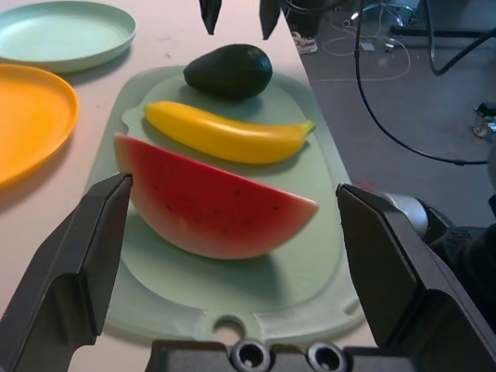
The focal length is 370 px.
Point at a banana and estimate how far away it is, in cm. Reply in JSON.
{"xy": [239, 142], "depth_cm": 31.7}
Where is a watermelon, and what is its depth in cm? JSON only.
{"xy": [219, 214], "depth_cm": 22.2}
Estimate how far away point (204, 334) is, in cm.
20.7
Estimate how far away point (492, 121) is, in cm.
173.9
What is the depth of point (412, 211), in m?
0.431
